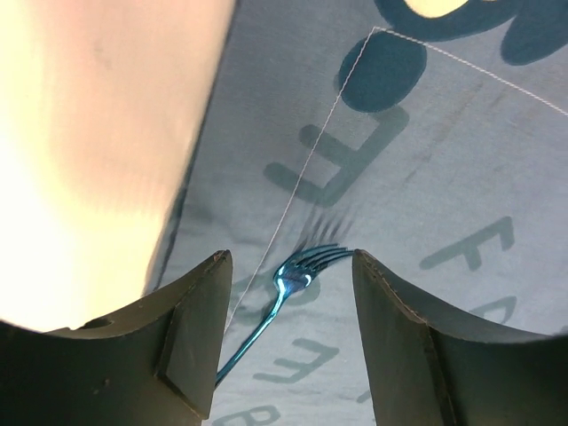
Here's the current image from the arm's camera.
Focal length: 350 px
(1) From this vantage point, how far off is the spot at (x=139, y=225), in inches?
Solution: 6.2
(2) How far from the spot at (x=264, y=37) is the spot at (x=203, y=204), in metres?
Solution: 0.074
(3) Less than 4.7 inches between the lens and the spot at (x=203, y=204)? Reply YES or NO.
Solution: NO
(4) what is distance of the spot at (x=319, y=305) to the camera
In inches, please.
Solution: 8.6
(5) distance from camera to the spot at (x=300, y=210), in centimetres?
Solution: 16.8
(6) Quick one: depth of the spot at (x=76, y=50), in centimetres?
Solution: 11.1
